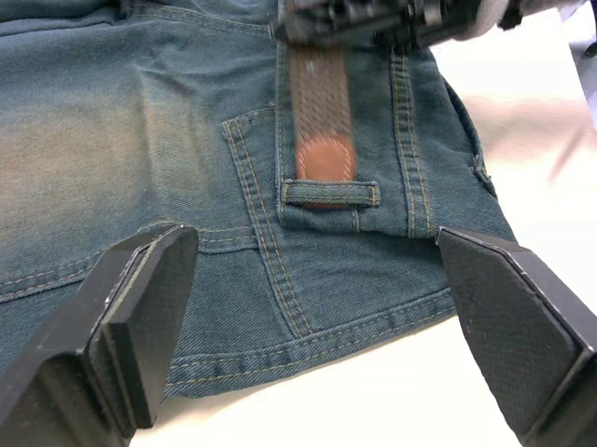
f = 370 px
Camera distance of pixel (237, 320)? I'd estimate 7.4in.
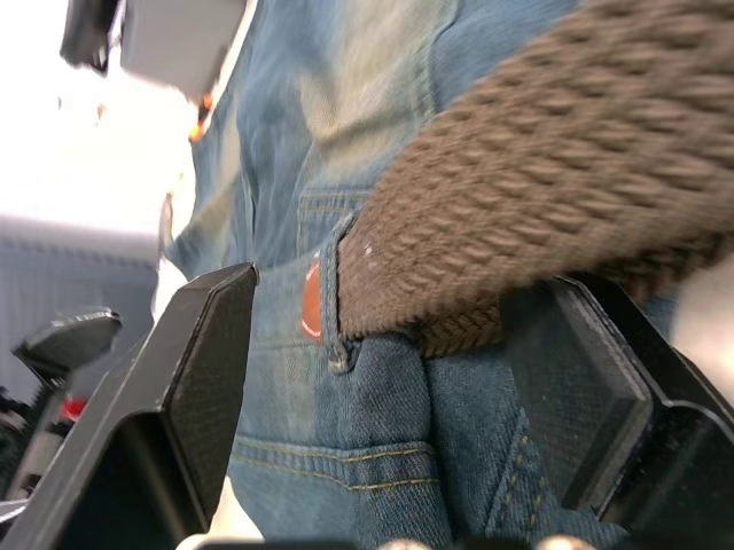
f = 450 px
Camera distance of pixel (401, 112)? I'd estimate 6.2in.
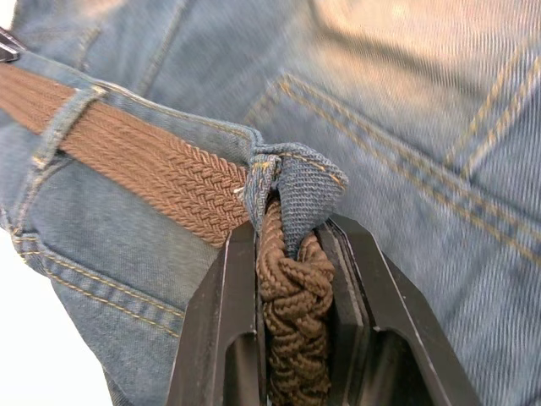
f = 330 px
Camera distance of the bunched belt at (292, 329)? I'd estimate 2.4in.
